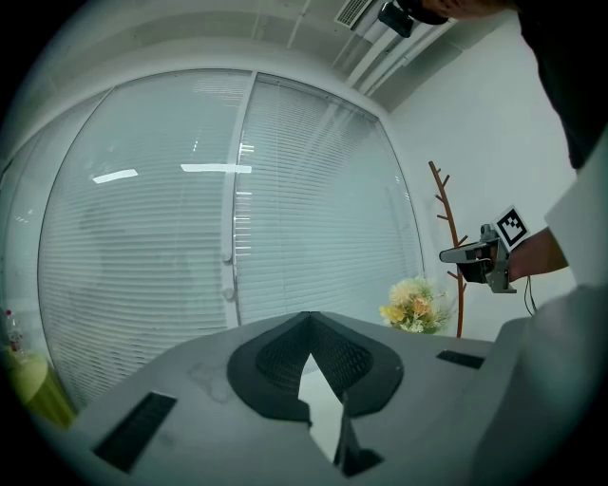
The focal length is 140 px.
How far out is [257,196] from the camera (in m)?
0.431

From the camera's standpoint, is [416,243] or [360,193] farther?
[416,243]

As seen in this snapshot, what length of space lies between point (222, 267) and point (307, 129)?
66.8 centimetres

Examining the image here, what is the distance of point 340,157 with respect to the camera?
606 mm

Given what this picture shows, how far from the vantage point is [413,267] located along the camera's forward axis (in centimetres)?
70.4

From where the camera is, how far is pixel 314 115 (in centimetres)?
60.4

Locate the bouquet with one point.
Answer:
[417,307]

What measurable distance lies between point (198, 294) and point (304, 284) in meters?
0.311

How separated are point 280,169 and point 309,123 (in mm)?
343

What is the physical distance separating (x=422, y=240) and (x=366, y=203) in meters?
0.504

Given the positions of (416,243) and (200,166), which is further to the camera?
(416,243)

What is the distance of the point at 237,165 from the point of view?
1.376 feet

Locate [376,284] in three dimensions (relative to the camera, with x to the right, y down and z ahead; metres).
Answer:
(0.308, 0.179, 0.562)

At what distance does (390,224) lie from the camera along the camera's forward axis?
66.5 cm

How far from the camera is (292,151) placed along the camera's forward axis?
20.01 inches

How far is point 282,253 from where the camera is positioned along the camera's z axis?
1.421 feet

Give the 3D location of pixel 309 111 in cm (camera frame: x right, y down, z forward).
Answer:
(2.5, -68.6, 59.4)

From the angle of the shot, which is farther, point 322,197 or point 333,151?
point 333,151
